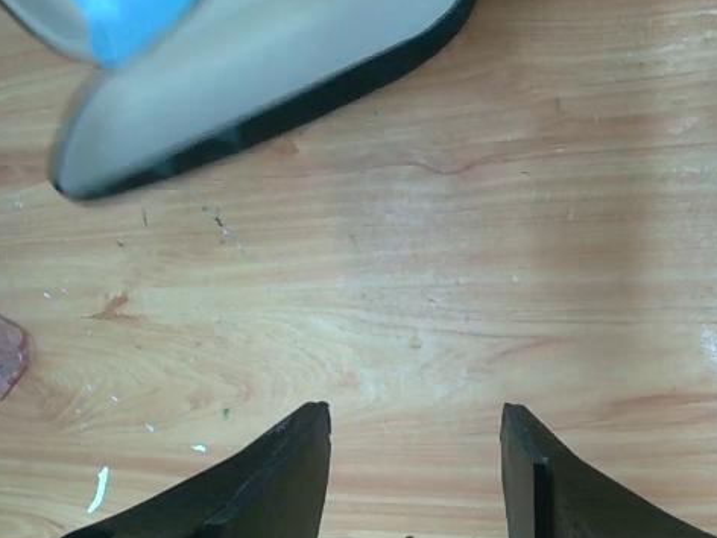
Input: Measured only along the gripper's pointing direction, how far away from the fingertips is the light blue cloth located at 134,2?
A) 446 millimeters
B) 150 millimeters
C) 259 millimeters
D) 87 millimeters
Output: B) 150 millimeters
